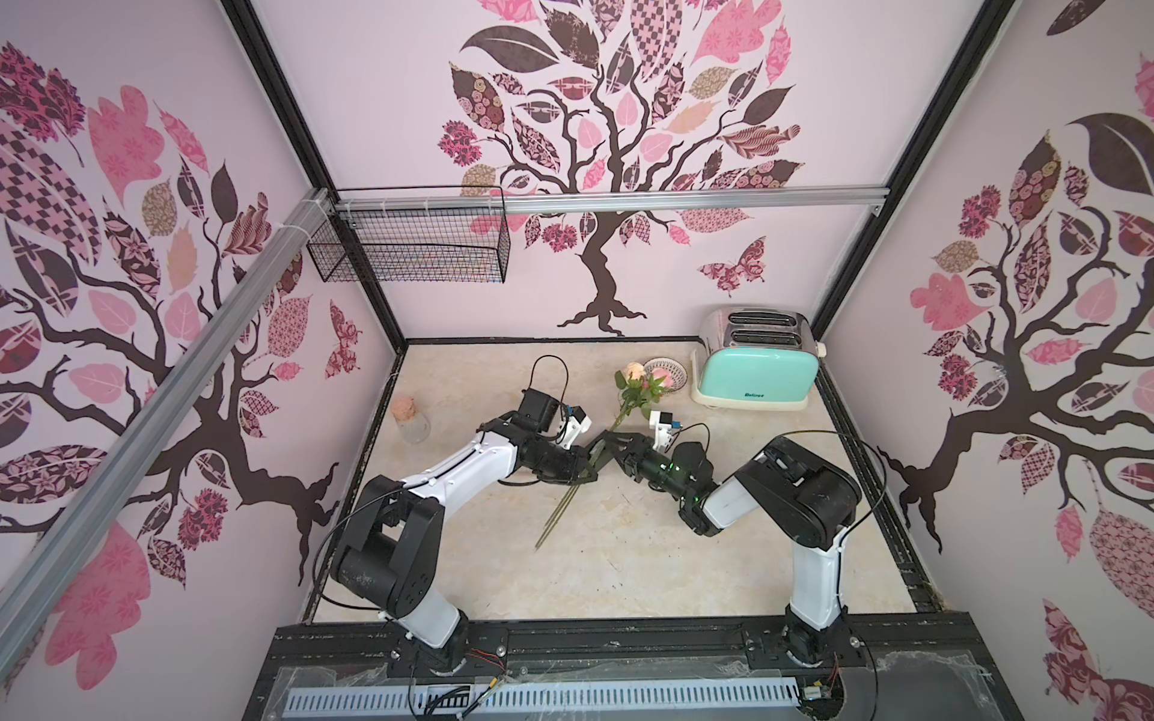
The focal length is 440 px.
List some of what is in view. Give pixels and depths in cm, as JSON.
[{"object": "mint green toaster", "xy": [746, 366], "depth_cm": 100.6}, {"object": "glass jar with cork", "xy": [414, 427], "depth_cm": 98.8}]
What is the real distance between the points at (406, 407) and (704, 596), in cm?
71.5
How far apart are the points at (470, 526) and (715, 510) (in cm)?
50.2
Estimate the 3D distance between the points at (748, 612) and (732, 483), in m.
0.321
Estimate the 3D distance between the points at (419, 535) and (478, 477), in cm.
12.6
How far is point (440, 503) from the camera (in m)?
0.484
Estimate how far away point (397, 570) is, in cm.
44.6
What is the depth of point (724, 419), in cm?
106.9
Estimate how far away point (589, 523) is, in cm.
90.1
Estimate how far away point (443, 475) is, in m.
0.521
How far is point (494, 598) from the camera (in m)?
0.812
